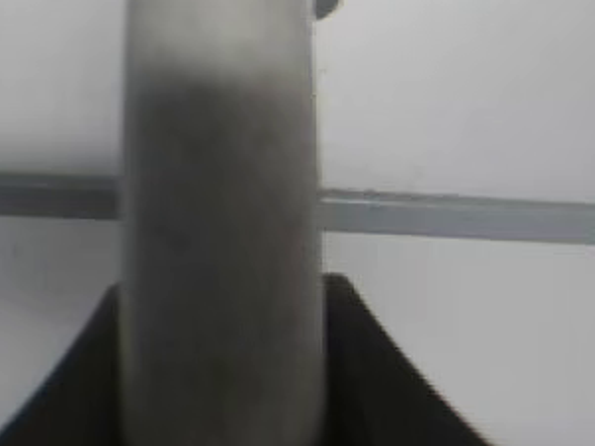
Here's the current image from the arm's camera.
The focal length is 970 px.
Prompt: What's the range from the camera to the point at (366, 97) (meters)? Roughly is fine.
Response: The point at (366, 97) sits about 0.18 meters away.

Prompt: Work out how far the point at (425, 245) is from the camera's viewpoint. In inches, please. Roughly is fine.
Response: The depth is 8 inches.

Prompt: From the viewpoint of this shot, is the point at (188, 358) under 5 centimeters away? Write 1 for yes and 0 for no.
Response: 0

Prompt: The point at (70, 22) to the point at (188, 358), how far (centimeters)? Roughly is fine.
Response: roughly 10 centimeters

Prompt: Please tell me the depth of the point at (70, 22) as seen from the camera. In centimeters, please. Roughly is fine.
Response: 17 centimeters from the camera.

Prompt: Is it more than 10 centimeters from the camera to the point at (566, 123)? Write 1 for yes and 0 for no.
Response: 1

